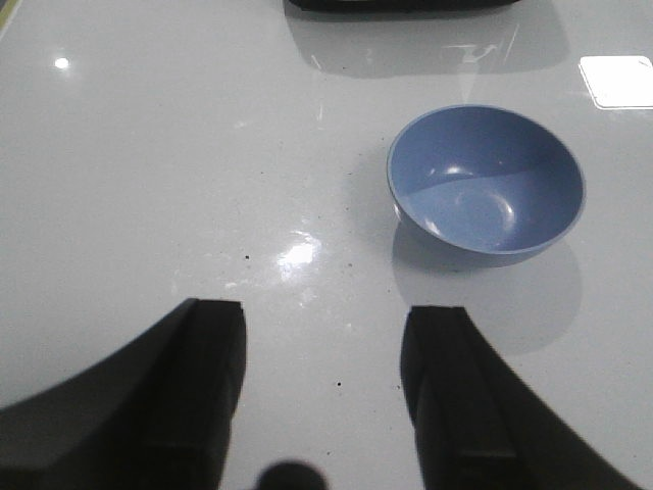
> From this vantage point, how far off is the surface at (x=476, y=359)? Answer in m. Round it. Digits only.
0.09
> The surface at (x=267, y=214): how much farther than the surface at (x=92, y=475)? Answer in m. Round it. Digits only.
0.34
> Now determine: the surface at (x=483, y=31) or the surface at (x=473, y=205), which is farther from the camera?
surface at (x=483, y=31)
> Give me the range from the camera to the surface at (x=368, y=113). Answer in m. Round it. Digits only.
0.47
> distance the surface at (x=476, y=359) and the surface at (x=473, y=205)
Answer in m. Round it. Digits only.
0.32
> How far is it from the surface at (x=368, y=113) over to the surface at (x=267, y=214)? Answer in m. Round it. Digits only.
0.14
